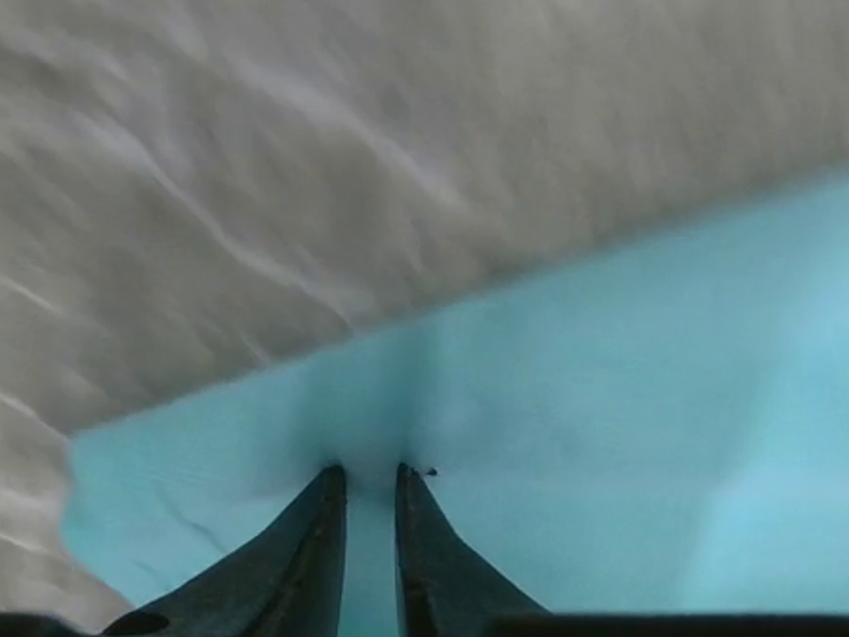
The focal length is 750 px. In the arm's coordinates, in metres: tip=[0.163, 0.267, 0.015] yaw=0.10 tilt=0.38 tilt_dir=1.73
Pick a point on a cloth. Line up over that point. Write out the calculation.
Cloth: pixel (729, 412)
Where the gripper would land: (369, 475)
Offset right in the picture ≈ 0.070 m
Offset up in the picture ≈ 0.016 m
Picture right, in the arm's axes = (cos(yaw), sin(yaw)) = (cos(0.10), sin(0.10)) = (0.995, 0.100)
Picture up, in the arm's axes = (-sin(yaw), cos(yaw)) = (-0.100, 0.995)
Move = offset right × picture right + offset up × picture up = 0.070 × (0.995, 0.100) + 0.016 × (-0.100, 0.995) = (0.068, 0.023) m
Target = tip + move = (0.163, 0.267) + (0.068, 0.023) = (0.231, 0.290) m
Distance to move = √(0.068² + 0.023²) = 0.072 m
Lined up before moving (within 0.02 m)? 0.072 ≥ 0.02, so no
